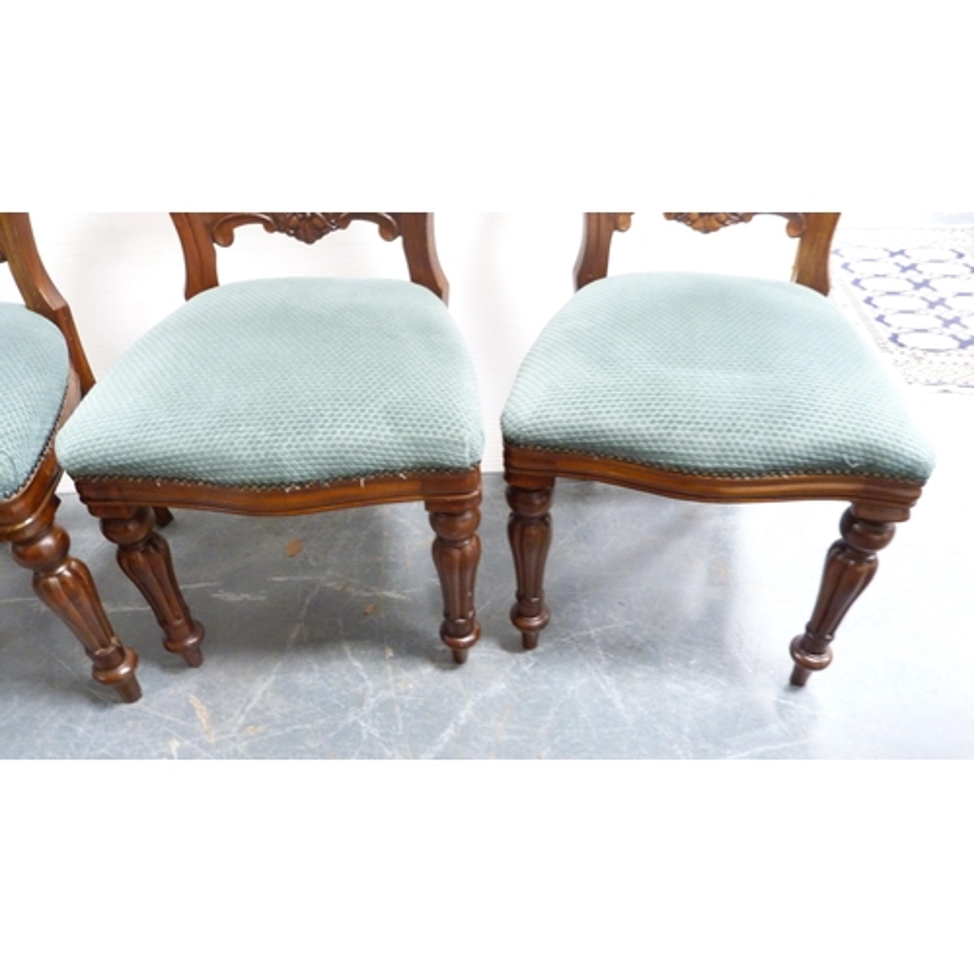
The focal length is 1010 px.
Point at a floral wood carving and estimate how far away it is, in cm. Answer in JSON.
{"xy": [302, 224], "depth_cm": 135.2}
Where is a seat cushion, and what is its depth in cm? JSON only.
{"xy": [713, 382], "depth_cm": 116.2}
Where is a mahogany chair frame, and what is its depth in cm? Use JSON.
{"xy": [860, 493], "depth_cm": 117.5}
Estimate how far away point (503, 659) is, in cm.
148.0
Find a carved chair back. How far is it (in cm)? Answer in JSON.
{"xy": [306, 232], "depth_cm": 136.1}
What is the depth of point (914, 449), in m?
1.139
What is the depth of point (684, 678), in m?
1.447
